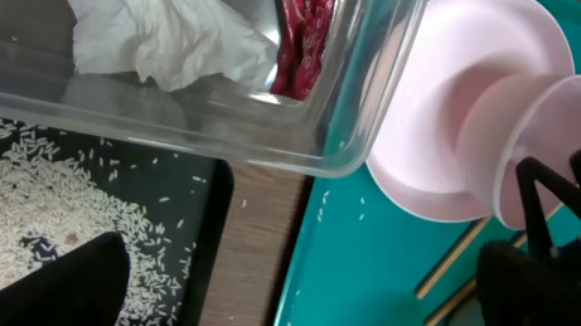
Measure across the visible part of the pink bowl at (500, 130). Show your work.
True size ≈ 9.8 cm
Edge pixels: (486, 90), (572, 176)
Size in pixels = √((572 - 486)² + (176 - 90)²) = 122 px
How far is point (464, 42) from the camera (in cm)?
31.5
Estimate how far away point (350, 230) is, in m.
0.336
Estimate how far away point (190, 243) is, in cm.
30.6
